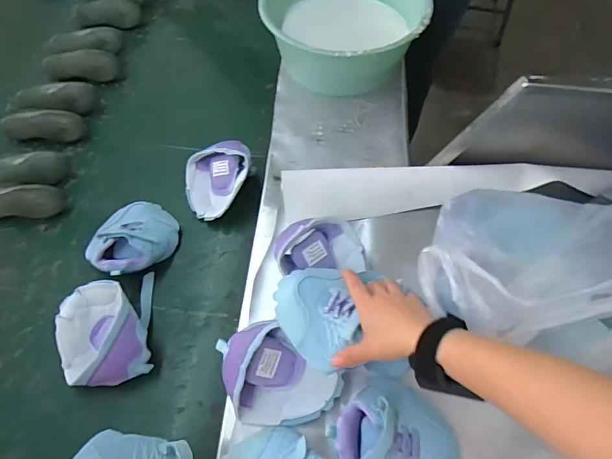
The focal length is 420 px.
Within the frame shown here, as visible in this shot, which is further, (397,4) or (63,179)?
(397,4)

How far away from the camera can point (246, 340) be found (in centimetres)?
51.9

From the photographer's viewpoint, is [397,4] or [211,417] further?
[397,4]

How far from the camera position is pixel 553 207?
497mm

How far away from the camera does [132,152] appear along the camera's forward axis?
76.7 cm

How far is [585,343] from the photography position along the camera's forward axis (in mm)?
451

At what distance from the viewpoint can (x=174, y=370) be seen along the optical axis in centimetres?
57.5

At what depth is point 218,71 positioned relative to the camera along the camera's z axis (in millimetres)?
895

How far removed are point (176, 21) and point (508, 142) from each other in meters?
0.778

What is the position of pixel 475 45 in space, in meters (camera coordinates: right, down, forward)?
(0.797, -0.867, 1.961)

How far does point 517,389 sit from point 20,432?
599 millimetres

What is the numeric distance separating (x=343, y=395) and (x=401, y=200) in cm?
30.7

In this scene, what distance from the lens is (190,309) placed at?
24.39 inches

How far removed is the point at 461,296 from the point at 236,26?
811 millimetres

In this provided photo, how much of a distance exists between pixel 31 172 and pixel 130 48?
36.5 centimetres

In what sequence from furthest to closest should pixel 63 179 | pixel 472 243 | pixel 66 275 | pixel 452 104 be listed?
pixel 452 104 → pixel 63 179 → pixel 66 275 → pixel 472 243

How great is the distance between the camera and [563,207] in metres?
0.494

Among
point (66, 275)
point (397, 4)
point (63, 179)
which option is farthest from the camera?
point (397, 4)

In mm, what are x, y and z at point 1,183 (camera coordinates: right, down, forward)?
(-519, -78, 711)

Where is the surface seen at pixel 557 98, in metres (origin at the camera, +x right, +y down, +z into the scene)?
(0.324, -0.169, 0.537)

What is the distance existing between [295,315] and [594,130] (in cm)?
50.2

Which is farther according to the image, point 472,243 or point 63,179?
point 63,179

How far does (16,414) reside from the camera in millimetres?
550
